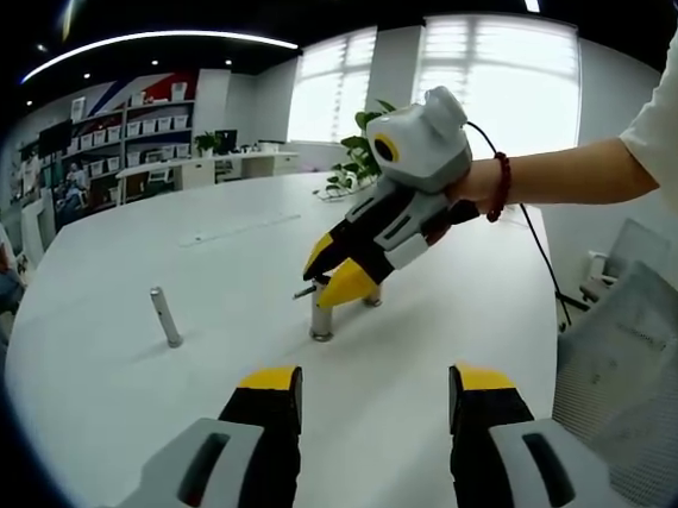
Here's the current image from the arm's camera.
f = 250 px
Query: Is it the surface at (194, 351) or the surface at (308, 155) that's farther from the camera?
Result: surface at (308, 155)
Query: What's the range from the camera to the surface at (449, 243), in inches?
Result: 20.5
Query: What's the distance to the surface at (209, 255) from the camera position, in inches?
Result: 15.3
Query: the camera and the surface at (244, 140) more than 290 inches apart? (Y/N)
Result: N
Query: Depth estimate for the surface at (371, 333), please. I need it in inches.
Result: 10.0
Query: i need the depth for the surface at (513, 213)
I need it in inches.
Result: 39.6
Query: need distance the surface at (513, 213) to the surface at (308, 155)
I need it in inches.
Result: 132.1
